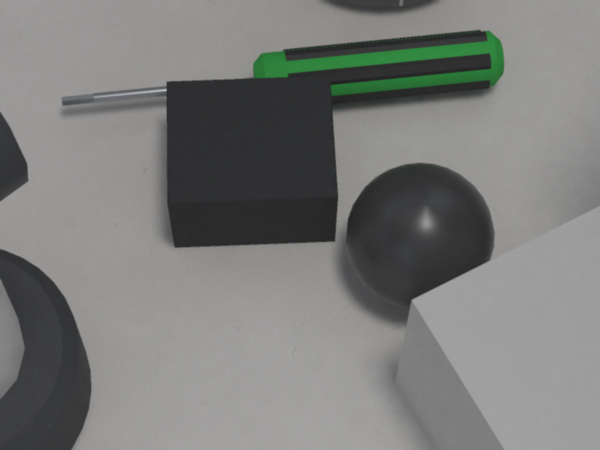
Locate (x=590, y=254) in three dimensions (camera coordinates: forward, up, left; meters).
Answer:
(0.364, -0.008, -0.074)

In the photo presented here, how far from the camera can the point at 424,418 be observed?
39.9cm

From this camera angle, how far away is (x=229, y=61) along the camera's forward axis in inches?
18.24

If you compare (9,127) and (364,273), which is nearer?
(9,127)

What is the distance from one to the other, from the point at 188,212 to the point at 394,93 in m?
0.08

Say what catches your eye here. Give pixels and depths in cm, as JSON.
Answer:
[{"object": "ball", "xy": [417, 232], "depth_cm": 39.1}, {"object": "block", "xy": [251, 161], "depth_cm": 41.2}]

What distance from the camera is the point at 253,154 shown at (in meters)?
0.41

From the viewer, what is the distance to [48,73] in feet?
1.51

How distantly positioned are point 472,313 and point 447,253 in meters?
0.04

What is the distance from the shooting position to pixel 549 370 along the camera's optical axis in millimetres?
350

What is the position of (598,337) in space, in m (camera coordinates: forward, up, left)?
(0.354, -0.028, -0.074)

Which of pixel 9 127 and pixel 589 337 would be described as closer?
pixel 9 127

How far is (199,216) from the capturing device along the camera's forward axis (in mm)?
415

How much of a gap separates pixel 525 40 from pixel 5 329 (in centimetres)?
20.3

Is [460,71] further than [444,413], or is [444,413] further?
[460,71]

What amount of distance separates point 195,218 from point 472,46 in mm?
104

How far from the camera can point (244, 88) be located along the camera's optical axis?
16.67 inches

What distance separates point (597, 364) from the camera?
0.35m
